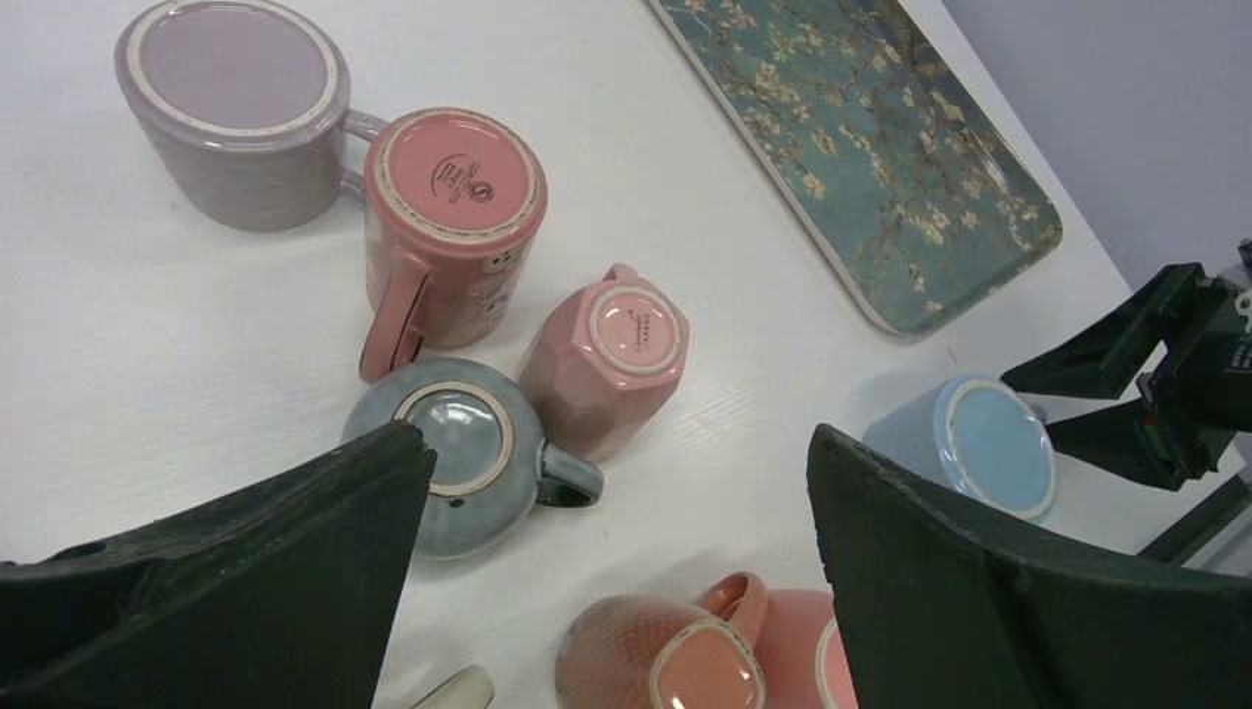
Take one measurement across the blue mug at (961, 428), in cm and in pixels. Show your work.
Real span ≈ 10.2 cm
Edge pixels: (906, 404), (1055, 469)
Span in the image = √((1055 - 906)² + (469 - 404)²) = 163 px
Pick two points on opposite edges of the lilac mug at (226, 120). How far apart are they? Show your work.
Real span ≈ 10.4 cm
Edge pixels: (164, 162), (337, 48)
Span in the image = √((337 - 164)² + (162 - 48)²) = 207 px
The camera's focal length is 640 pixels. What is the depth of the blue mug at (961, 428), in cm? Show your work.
Depth = focal length × real span / span in the image = 640 × 10.2 / 163 = 40.0 cm
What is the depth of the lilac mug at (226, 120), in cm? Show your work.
Depth = focal length × real span / span in the image = 640 × 10.4 / 207 = 32.2 cm
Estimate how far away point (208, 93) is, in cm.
30.6
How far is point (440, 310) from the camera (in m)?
0.34
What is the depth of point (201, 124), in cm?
29.9
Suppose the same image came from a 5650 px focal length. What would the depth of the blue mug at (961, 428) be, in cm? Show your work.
Depth = focal length × real span / span in the image = 5650 × 10.2 / 163 = 353.6 cm
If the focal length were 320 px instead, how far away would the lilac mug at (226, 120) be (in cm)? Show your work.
Depth = focal length × real span / span in the image = 320 × 10.4 / 207 = 16.1 cm
